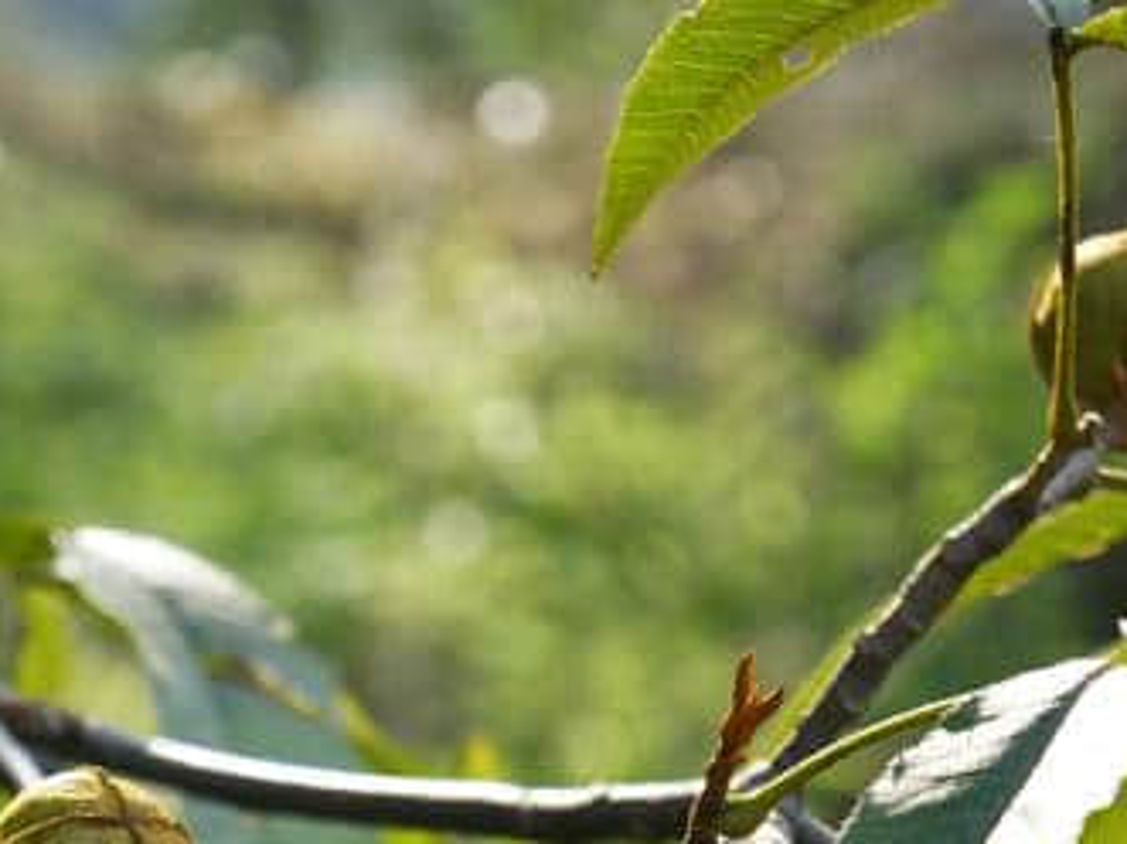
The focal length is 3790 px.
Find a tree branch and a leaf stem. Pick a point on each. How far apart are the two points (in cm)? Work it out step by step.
Tree branch: pixel (938, 590), depth ≈ 59.9 cm
Leaf stem: pixel (1067, 239), depth ≈ 57.4 cm
Gap in the image plane ≈ 5.4 cm
Depth gap = 59.9 − 57.4 = 2.5 cm
Distance = √(gap in the image plane² + depth gap²) = √(5.4² + 2.5²) = 6.0 cm
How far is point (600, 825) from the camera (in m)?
0.595
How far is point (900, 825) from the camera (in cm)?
49.9
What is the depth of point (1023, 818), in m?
0.497
